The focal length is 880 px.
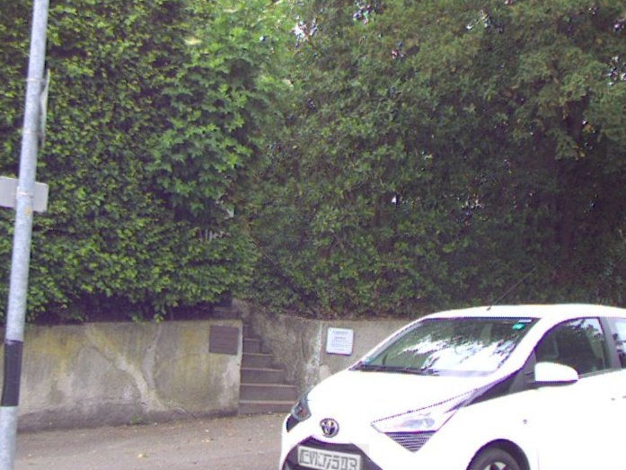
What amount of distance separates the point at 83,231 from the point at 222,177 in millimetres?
1827

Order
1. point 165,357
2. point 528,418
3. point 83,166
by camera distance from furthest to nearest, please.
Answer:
1. point 165,357
2. point 83,166
3. point 528,418

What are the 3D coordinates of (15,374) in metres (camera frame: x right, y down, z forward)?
(-2.95, 1.34, 8.42)

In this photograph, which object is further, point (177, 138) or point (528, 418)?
point (177, 138)

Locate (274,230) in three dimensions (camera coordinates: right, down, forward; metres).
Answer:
(-0.58, -0.06, 12.69)

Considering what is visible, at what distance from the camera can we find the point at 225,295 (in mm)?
12316

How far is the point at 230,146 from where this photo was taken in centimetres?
1008

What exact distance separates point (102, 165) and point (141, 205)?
709 mm

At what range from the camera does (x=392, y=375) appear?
234 inches

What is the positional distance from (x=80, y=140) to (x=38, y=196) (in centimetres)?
70

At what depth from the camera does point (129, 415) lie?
9139 millimetres

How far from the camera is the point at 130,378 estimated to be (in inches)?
366

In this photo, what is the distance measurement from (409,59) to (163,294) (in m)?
3.53

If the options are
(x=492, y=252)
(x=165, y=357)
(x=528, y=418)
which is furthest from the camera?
(x=492, y=252)

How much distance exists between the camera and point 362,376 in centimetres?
598

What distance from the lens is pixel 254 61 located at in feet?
31.6

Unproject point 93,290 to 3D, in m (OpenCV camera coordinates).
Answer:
(-2.33, 0.57, 9.20)

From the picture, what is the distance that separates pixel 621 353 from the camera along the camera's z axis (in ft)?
23.2

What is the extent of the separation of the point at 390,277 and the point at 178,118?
4168 mm

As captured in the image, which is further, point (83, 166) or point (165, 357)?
point (165, 357)

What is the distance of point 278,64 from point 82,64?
409 cm

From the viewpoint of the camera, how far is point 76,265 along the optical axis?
8.58 meters
